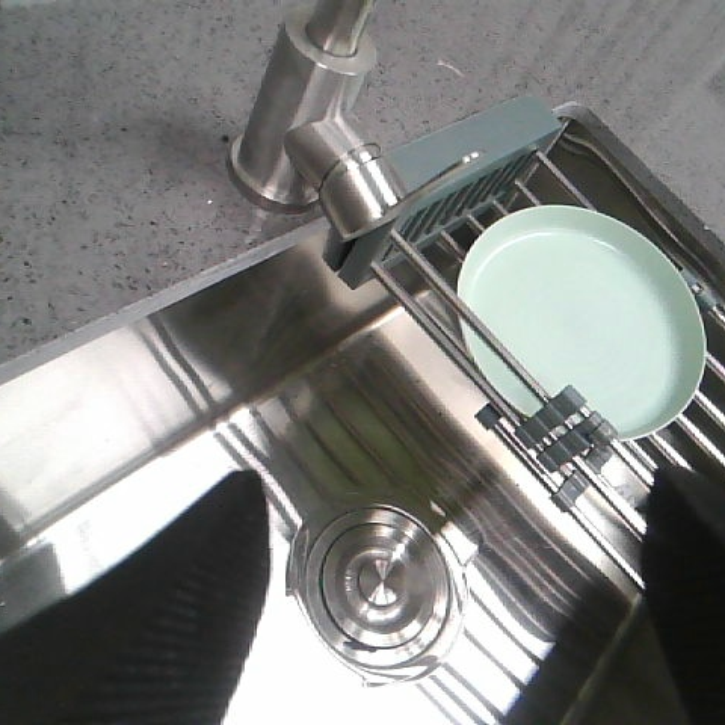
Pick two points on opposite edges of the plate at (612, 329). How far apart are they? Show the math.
Actual span ≈ 18.4 cm
Opposite edges: (502, 219), (686, 403)
Span in pixels = √((686 - 502)² + (403 - 219)²) = 260 px
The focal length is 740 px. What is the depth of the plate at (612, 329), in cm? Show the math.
Distance from the camera = focal length × actual span / span in pixels = 740 × 18.4 / 260 = 52.4 cm
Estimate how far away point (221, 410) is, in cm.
50.8
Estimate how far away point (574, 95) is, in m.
0.63
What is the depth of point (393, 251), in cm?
48.3
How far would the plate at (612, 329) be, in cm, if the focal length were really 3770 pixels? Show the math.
Distance from the camera = focal length × actual span / span in pixels = 3770 × 18.4 / 260 = 266.8 cm
